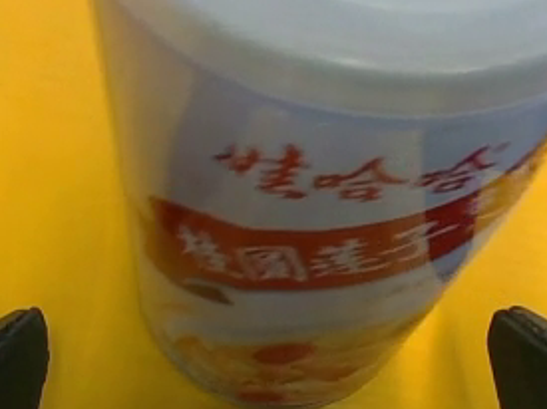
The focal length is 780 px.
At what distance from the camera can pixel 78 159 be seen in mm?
198

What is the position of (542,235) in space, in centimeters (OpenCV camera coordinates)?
(6.9, 0.8, 20.0)

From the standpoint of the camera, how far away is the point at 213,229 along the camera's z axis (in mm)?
104

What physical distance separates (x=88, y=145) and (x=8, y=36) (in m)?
0.043

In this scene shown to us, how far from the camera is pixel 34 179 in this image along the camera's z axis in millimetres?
194

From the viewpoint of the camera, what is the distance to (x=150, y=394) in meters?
0.171

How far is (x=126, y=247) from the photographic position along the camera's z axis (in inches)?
7.38

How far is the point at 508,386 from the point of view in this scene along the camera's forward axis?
13.9 cm

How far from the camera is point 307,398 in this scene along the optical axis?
16.1cm

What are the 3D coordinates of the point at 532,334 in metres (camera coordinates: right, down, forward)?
(0.043, 0.021, 0.127)

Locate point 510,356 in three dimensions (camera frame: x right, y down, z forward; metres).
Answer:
(0.043, 0.027, 0.139)

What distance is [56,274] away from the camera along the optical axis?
18.2cm

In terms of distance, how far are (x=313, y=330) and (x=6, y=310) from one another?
0.084 metres

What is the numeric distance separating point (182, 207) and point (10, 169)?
0.104 meters

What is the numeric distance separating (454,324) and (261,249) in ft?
0.311

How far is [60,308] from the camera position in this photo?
0.585ft

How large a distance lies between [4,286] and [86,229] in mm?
23

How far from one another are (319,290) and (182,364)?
63mm
